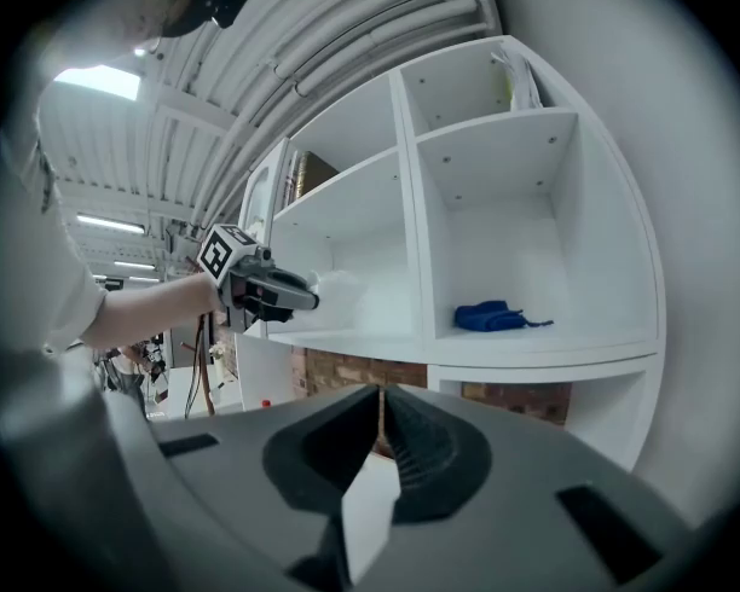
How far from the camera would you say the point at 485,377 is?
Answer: Depth: 6.7 inches.
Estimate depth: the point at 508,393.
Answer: Close to 14.8 inches.
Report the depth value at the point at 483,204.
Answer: Approximately 14.6 inches.
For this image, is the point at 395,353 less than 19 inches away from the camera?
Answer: Yep
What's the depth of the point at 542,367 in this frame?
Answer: Approximately 5.4 inches.
